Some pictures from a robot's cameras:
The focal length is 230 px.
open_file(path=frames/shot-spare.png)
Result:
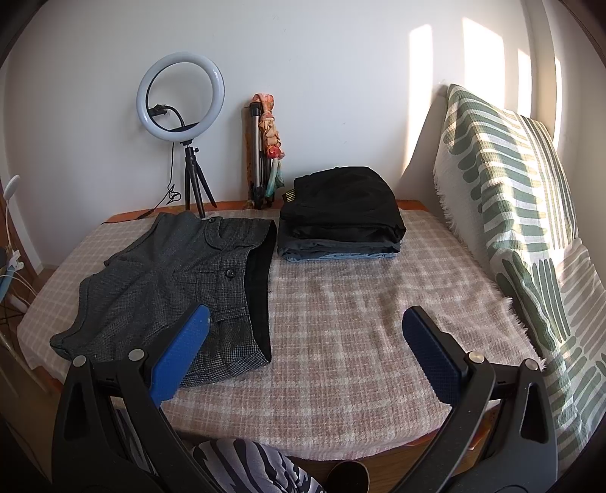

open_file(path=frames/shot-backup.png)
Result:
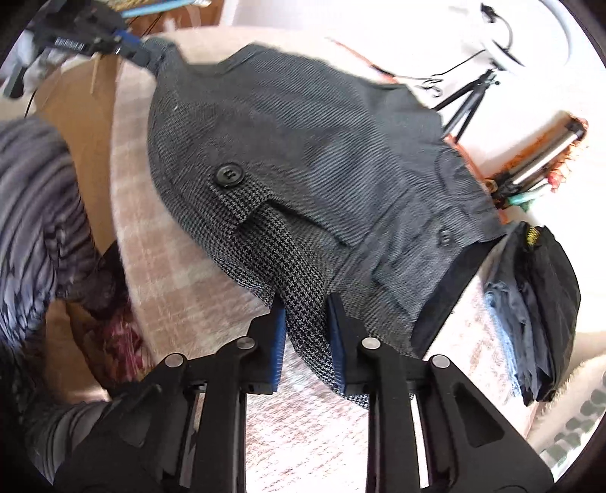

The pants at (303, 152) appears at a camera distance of 7 inches.
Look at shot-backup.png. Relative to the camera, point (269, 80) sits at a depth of 9 inches.
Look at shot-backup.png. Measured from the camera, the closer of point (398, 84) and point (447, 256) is point (447, 256).
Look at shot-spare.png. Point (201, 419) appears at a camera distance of 8 inches.
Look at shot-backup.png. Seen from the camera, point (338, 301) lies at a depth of 4 inches.
